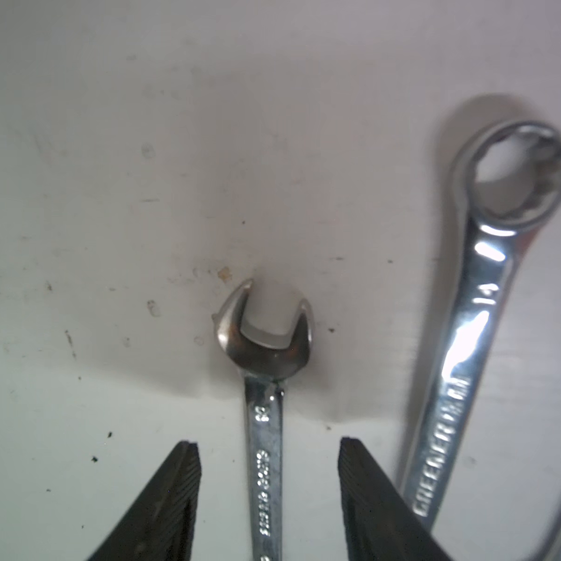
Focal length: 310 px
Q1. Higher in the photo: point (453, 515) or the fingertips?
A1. the fingertips

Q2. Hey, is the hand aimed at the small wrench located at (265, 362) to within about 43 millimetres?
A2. yes

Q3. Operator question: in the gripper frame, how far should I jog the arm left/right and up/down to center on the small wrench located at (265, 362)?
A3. left 0.1 inches, then up 1.0 inches

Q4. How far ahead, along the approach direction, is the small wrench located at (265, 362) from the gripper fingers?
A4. 0.4 inches

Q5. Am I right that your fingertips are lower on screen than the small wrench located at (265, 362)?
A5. yes

